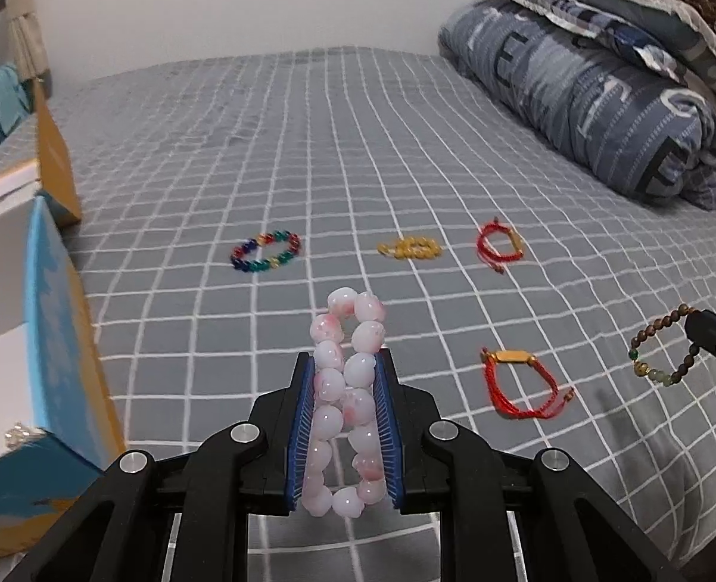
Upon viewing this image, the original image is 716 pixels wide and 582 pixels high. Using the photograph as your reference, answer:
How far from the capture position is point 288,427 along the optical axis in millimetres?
81

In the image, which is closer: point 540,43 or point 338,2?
point 540,43

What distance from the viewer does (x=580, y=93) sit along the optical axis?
1.754ft

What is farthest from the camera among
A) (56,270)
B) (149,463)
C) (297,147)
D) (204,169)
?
(297,147)

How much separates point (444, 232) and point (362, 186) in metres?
0.140

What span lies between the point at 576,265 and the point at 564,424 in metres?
0.211

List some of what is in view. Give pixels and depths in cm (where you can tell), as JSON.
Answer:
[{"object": "red cord bracelet", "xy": [500, 245]}, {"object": "multicoloured bead bracelet", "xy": [266, 251]}, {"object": "open box", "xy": [53, 339], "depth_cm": 15.5}, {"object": "pink-and-white bead bracelet", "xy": [345, 400]}, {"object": "grey checked bedsheet", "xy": [404, 135], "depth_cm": 64.7}, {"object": "gold bar", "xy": [514, 357], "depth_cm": 27.5}]

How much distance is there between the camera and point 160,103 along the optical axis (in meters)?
0.755

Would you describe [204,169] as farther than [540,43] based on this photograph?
No

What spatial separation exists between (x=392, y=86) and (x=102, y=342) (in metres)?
0.888

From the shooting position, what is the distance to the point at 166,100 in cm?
76.5

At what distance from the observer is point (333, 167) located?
0.526 m

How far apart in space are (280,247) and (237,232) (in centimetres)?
5.8

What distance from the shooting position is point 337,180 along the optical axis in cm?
49.1

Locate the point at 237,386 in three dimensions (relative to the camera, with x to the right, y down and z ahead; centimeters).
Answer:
(-8.6, 6.9, 24.8)

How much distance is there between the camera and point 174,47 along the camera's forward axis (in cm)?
89.1

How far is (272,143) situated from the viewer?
0.588m

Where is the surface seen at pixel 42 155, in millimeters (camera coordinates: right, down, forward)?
(-292, -123, 228)
